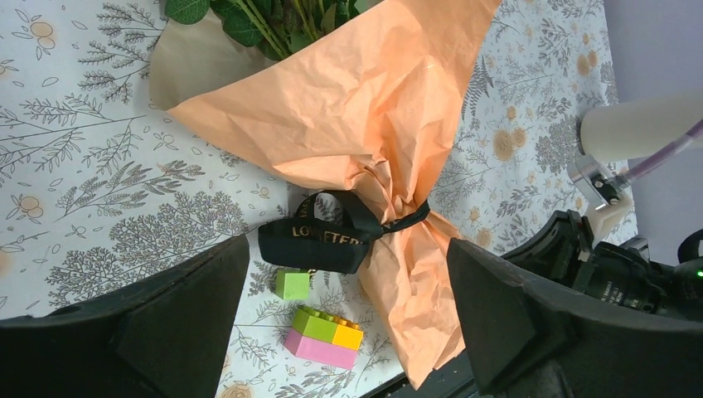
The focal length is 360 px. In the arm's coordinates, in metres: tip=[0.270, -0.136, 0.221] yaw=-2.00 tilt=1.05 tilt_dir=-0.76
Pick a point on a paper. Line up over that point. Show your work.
Paper: pixel (340, 119)
Going straight down, the gripper lands at: (238, 239)
Error right in the image ≈ 0.036 m
Error up in the image ≈ 0.082 m
Image right, in the arm's axes = (cos(yaw), sin(yaw)) = (cos(-2.00), sin(-2.00)) = (-0.416, -0.909)
Image up, in the arm's axes = (-sin(yaw), cos(yaw)) = (0.909, -0.416)
Move = error right × image right + error up × image up = 0.036 × (-0.416, -0.909) + 0.082 × (0.909, -0.416) = (0.060, -0.067) m
New position = tip + move = (0.270, -0.136) + (0.060, -0.067) = (0.330, -0.203) m
Distance to move = √(0.060² + (-0.067)²) = 0.090 m
Lined up to begin with (within 0.02 m)? 0.090 ≥ 0.02, so no
